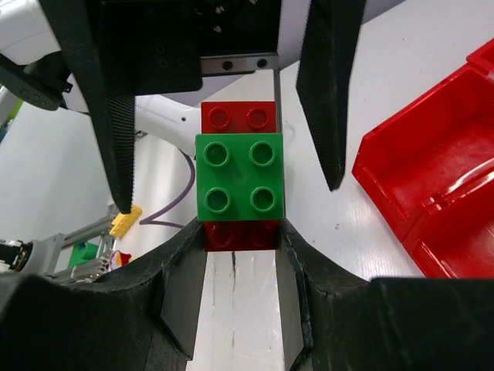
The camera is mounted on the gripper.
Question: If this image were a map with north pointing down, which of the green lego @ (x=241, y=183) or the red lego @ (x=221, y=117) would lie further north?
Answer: The green lego

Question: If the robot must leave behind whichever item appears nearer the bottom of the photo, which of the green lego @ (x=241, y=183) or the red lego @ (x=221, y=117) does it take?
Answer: The red lego

